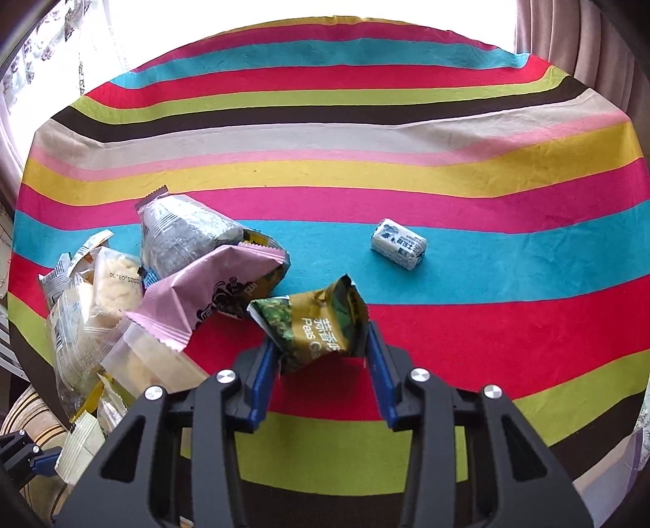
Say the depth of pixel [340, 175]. approx. 8.7 inches
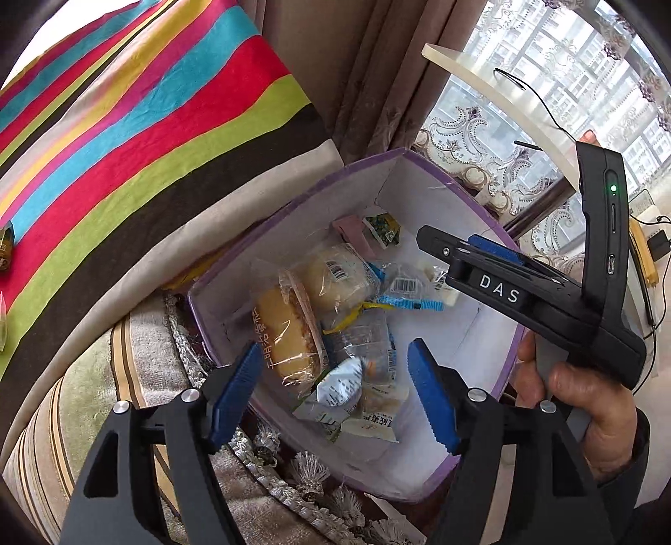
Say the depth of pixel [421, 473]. approx. 6.5 inches
